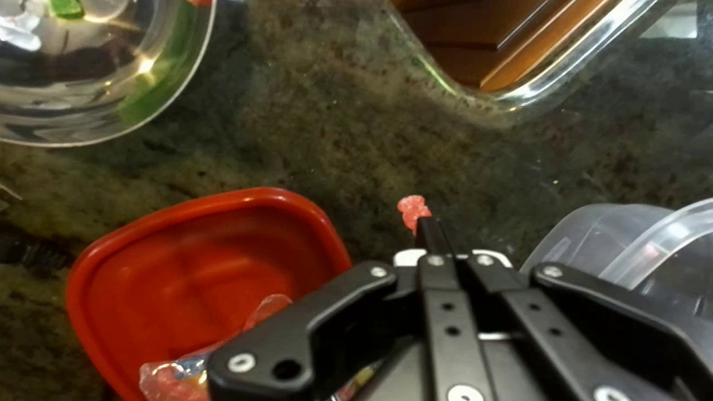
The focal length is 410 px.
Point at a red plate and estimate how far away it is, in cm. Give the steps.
Position in the image: (267, 201)
Endpoints: (82, 345), (307, 199)
Size in the image = √((307 − 82)² + (345 − 199)²) = 268 px
Real size ≈ 14.9 cm
Depth = focal length × real size ÷ size in the image = 410 × 14.9 ÷ 268 = 22.8 cm
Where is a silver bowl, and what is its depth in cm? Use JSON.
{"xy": [189, 73], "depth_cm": 14.9}
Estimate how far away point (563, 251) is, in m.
0.254
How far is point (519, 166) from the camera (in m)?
0.259
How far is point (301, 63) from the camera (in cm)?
21.1
